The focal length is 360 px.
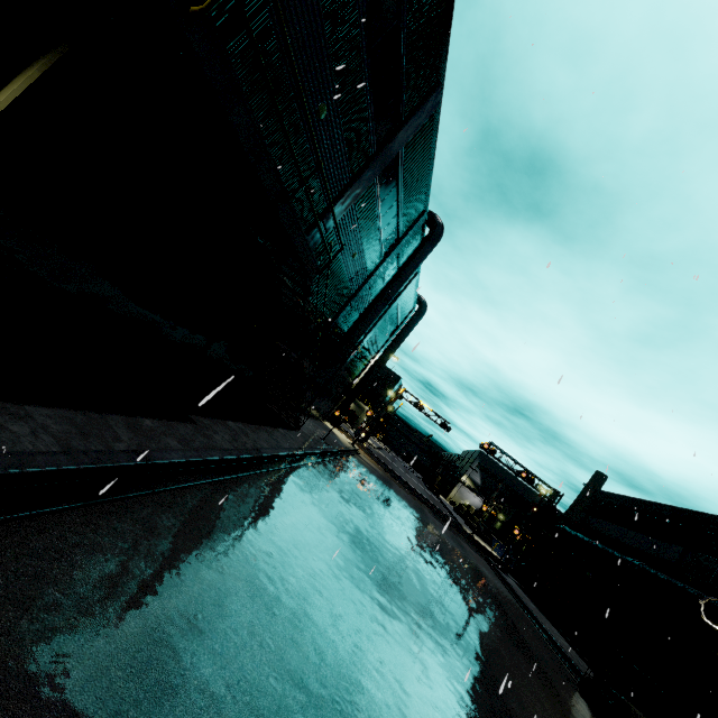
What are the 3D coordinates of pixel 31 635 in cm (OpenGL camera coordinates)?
(-260, -220, -285)

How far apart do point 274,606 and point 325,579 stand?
7.06ft

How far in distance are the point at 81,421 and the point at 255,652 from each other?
4087 mm

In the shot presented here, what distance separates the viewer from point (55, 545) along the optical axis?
367 cm

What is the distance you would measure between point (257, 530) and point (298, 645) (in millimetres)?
2436

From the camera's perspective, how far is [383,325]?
105 ft

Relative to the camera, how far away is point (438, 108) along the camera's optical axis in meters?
15.3

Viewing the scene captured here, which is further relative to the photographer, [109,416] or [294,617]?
[109,416]

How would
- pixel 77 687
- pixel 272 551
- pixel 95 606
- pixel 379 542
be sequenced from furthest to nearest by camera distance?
1. pixel 379 542
2. pixel 272 551
3. pixel 95 606
4. pixel 77 687

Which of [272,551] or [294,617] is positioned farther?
[272,551]

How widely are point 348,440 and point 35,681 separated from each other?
3496 centimetres

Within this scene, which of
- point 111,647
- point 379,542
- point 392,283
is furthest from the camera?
point 392,283

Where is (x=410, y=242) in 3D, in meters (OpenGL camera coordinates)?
(3.39, 7.70, -23.81)

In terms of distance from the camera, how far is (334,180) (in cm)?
1282

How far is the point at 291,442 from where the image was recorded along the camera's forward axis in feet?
50.0

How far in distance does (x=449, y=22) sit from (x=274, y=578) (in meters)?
16.9

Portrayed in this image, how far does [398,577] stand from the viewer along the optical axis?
10.7 metres

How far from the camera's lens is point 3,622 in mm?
2797

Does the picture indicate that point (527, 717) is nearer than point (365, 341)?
Yes

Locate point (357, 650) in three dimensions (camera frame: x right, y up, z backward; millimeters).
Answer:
(-27, -4752, -5859)

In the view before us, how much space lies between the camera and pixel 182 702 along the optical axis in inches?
126

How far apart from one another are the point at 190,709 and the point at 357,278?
18.8 m

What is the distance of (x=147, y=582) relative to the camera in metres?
4.08
